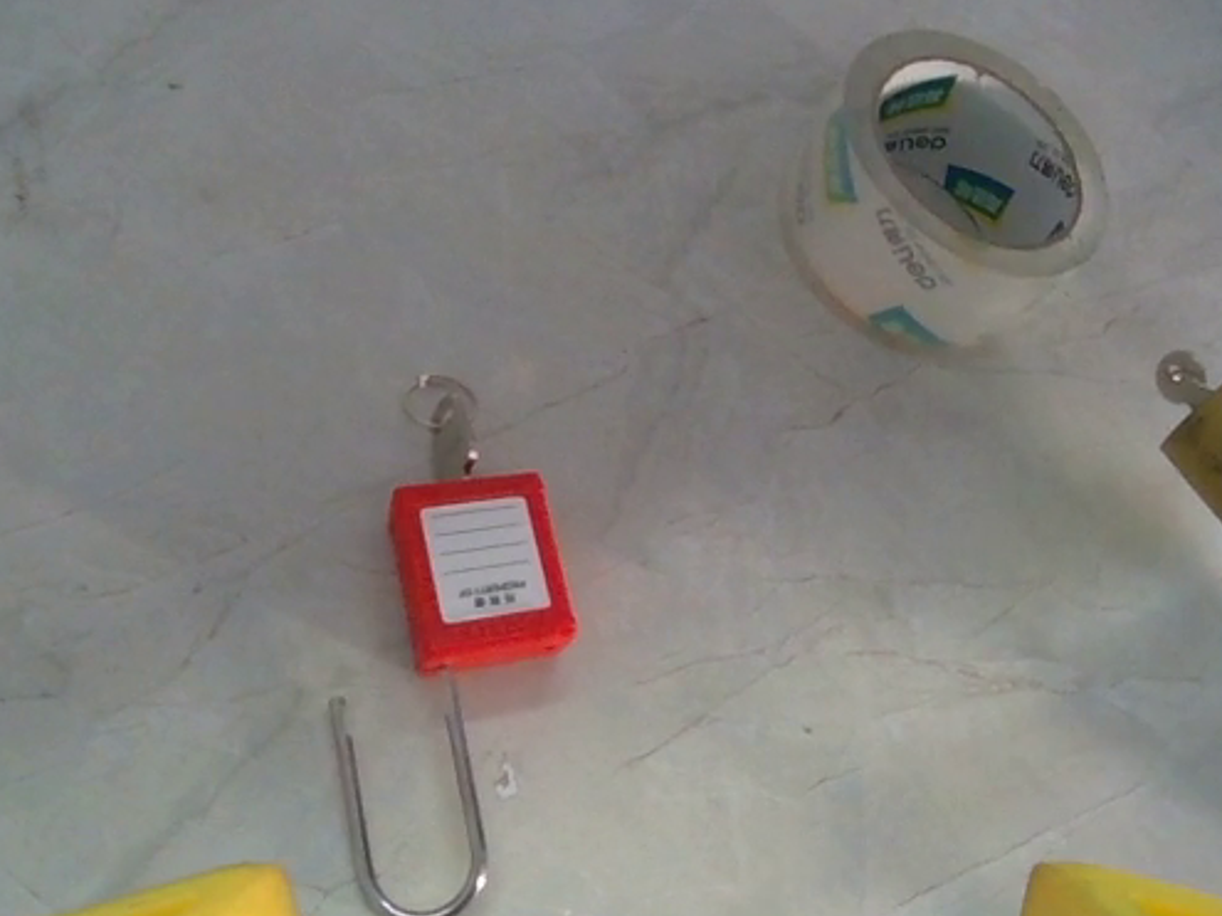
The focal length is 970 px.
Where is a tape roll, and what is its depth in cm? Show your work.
Location: (949, 191)
Edges: (861, 324), (1028, 74)
Size in pixels = sqrt((1028 - 861)^2 + (324 - 74)^2) = 301 px
True size: about 10.8 cm
Distance = focal length * true size / size in pixels = 970 * 10.8 / 301 = 34.8 cm
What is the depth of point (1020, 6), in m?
0.44
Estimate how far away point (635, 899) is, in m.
0.24
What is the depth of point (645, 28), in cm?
35.8
